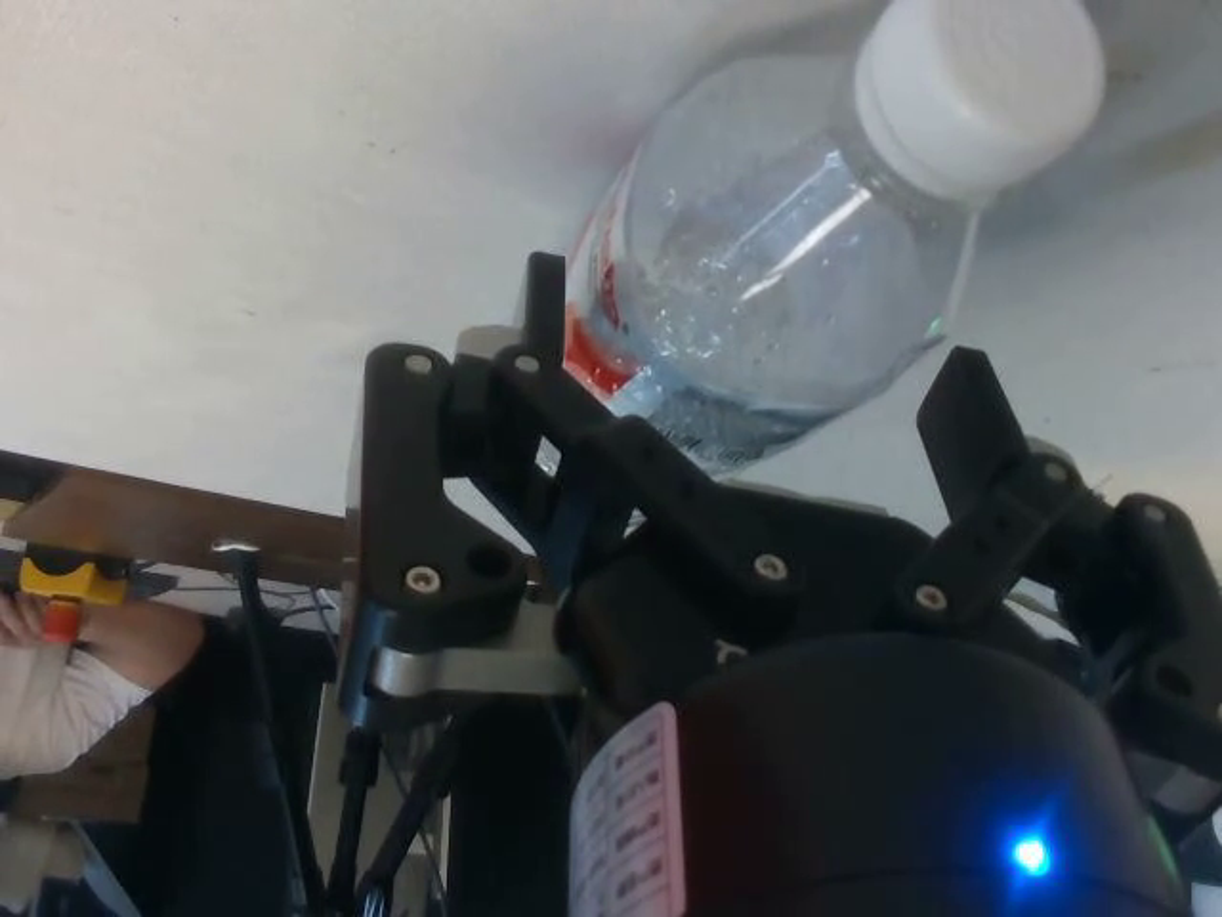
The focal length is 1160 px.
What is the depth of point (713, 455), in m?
0.26
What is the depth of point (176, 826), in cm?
318.0
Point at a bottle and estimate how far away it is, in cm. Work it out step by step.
Location: (781, 251)
Edges: (683, 93), (963, 286)
Apparent size = sqrt((963 - 683)**2 + (286 - 93)**2) = 340 px
Real size ~ 6.0 cm
Distance = focal length * real size / apparent size = 1160 * 6.0 / 340 = 20.5 cm
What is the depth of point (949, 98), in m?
0.15
